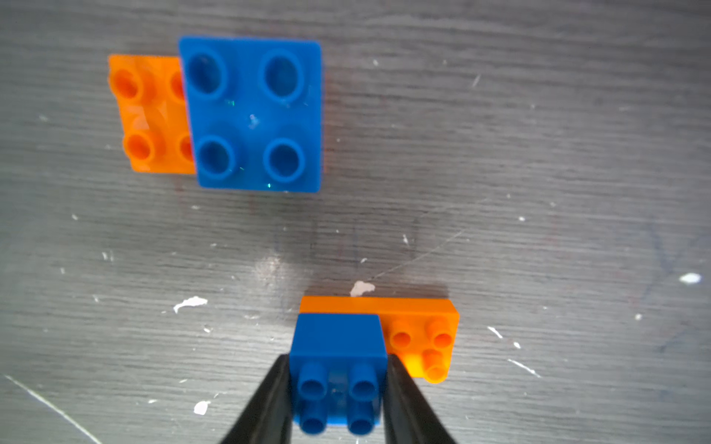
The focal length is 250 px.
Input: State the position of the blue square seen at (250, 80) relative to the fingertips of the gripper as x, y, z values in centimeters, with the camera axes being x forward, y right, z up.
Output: (-4.0, -2.2, 8.0)
